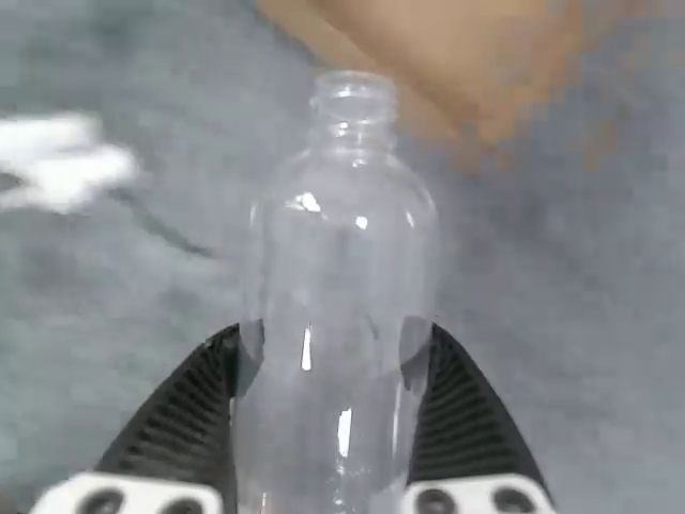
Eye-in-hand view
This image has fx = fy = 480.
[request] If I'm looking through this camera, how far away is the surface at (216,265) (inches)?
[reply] 9.5 inches
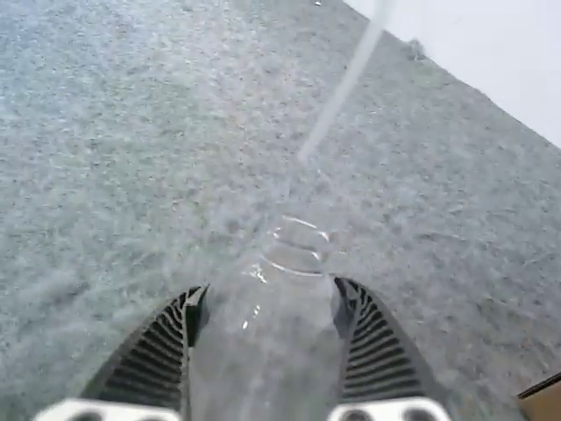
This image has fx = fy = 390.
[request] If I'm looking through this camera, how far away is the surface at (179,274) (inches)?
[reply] 8.4 inches
